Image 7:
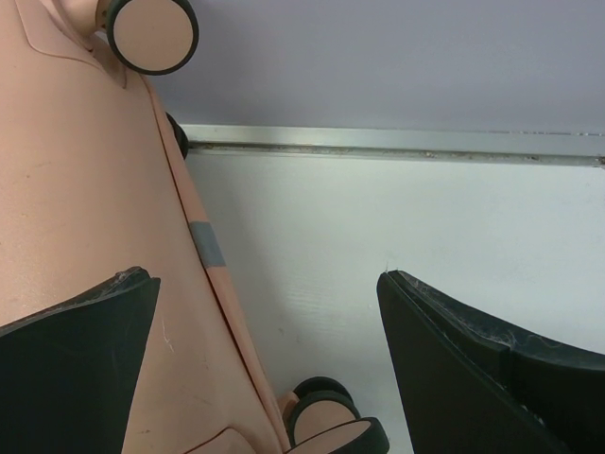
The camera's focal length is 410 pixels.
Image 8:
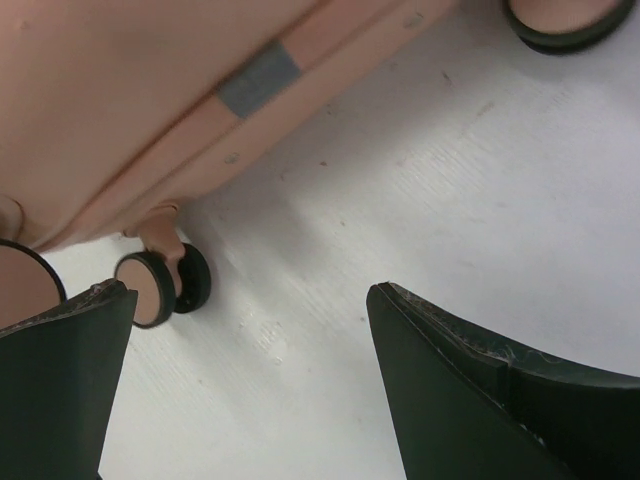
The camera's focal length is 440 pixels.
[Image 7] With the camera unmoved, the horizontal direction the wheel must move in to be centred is right.
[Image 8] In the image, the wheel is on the right.
